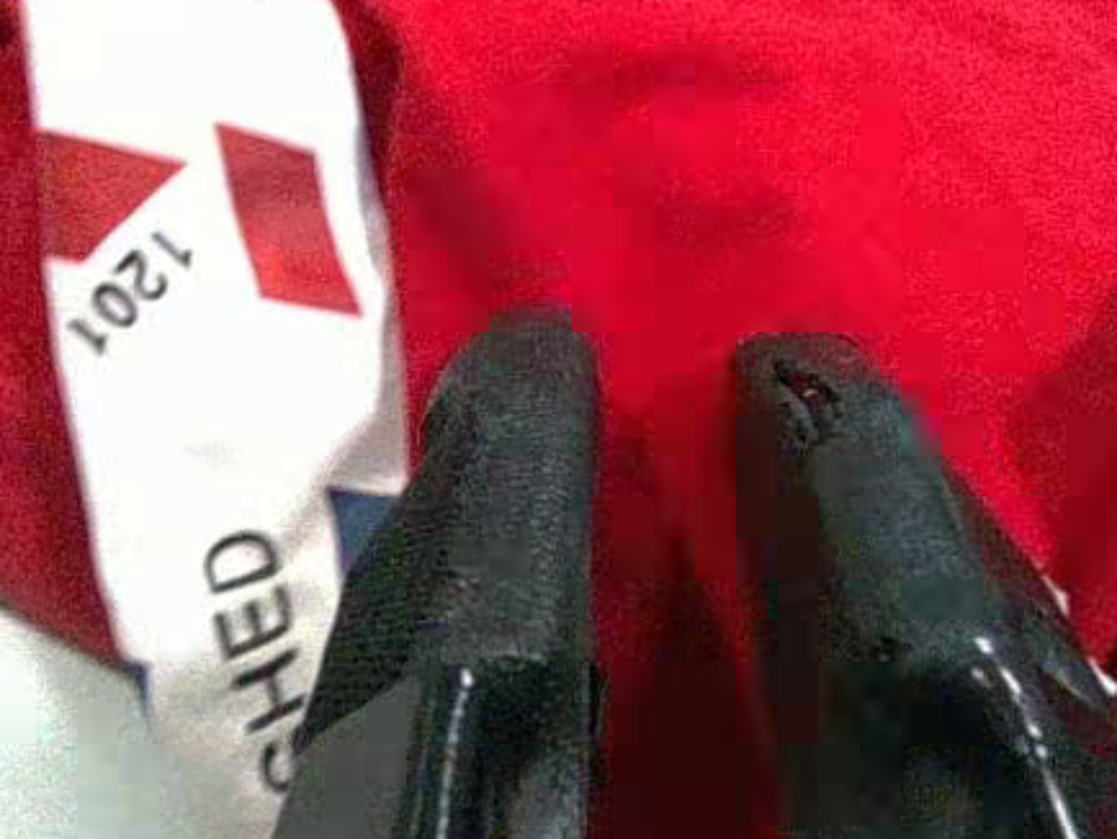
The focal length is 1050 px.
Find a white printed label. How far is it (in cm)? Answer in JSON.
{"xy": [225, 343], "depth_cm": 11.3}
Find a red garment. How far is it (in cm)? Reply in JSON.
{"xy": [778, 60], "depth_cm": 13.4}
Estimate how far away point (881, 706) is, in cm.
6.0
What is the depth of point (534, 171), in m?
0.118
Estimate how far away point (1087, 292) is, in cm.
12.4
